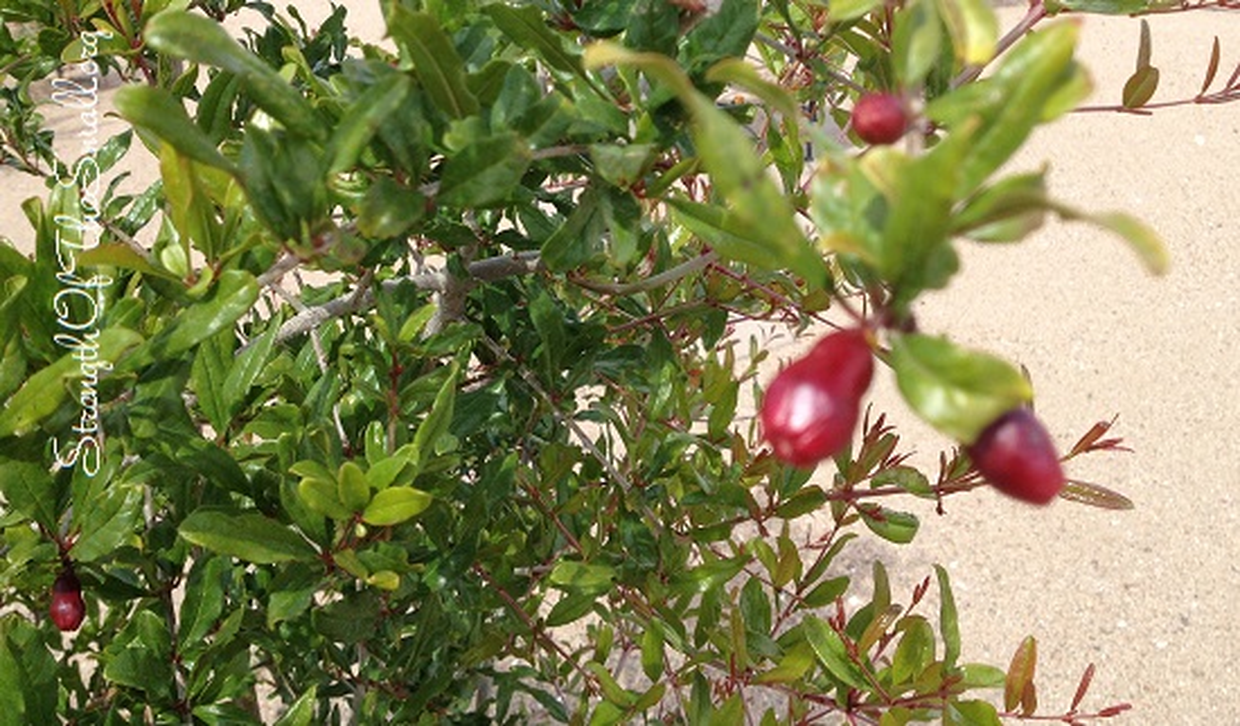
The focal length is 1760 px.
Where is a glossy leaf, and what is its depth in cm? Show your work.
Location: (235, 62)
Edges: (154, 16), (325, 131)
Apparent size = √((325 - 154)² + (131 - 16)²) = 206 px
True size ≈ 4.6 cm
Depth = focal length × true size / apparent size = 1760 × 4.6 / 206 = 39.3 cm
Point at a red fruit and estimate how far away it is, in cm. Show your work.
Location: (819, 400)
Edges: (781, 458), (862, 332)
Apparent size = √((862 - 781)² + (458 - 332)²) = 150 px
True size ≈ 2.8 cm
Depth = focal length × true size / apparent size = 1760 × 2.8 / 150 = 32.9 cm
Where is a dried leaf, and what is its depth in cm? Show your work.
Location: (1094, 494)
Edges: (1065, 488), (1132, 506)
Apparent size = √((1132 - 1065)² + (506 - 488)²) = 69 px
True size ≈ 2.4 cm
Depth = focal length × true size / apparent size = 1760 × 2.4 / 69 = 61.2 cm
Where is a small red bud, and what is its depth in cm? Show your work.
Location: (1020, 458)
Edges: (990, 425), (1054, 497)
Apparent size = √((1054 - 990)² + (497 - 425)²) = 96 px
True size ≈ 1.8 cm
Depth = focal length × true size / apparent size = 1760 × 1.8 / 96 = 33.0 cm
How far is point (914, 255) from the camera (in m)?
0.314
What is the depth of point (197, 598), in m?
0.535
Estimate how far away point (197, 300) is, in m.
0.446
